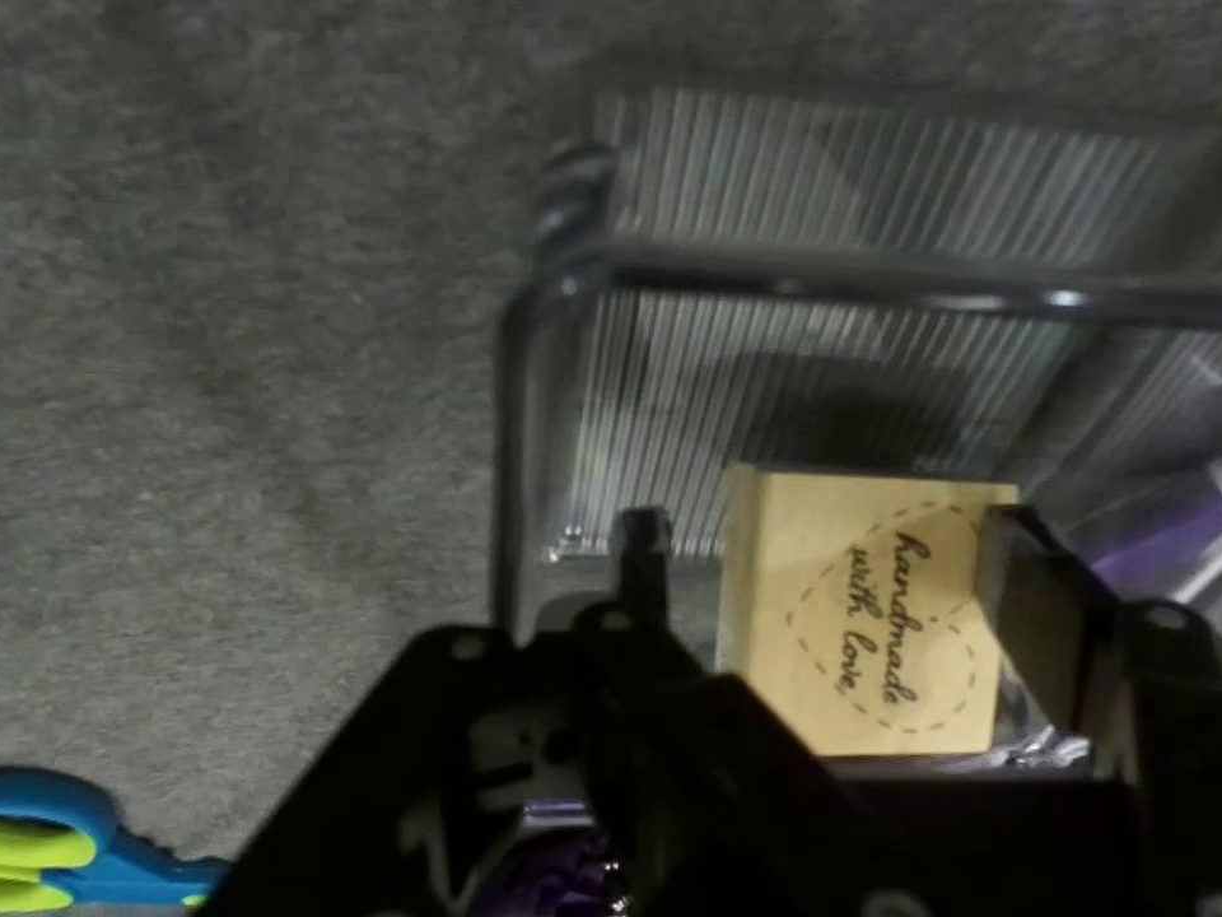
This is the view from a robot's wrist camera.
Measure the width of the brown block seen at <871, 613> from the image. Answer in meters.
Roughly 0.047 meters.
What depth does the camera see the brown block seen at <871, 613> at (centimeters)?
The depth is 15.8 centimeters.
